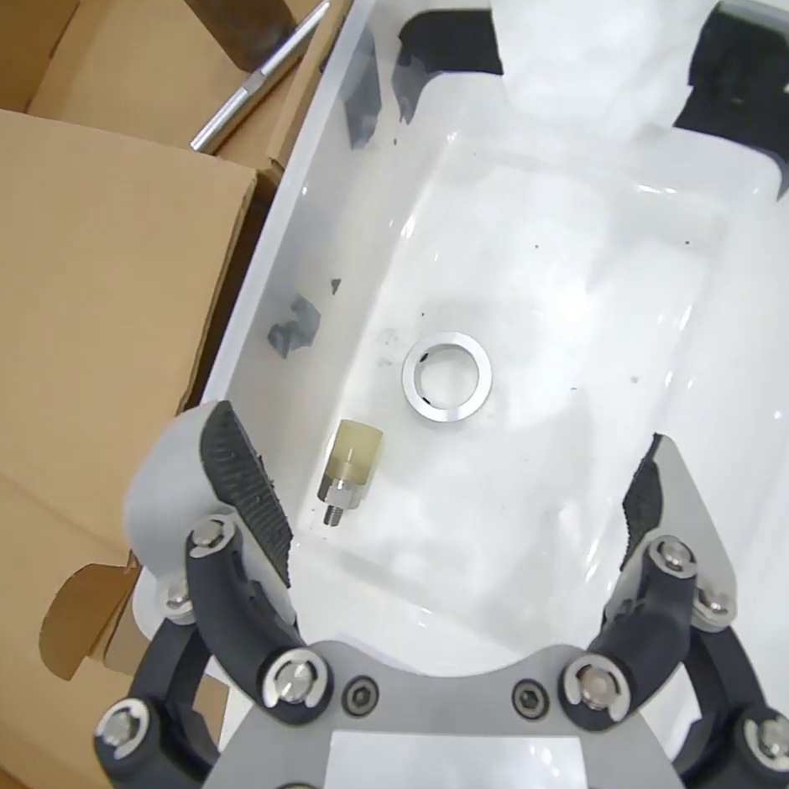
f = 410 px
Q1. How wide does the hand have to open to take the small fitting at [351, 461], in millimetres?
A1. 25 mm

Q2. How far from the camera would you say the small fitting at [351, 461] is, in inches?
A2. 8.6 in

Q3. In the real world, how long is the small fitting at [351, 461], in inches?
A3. 2.3 in

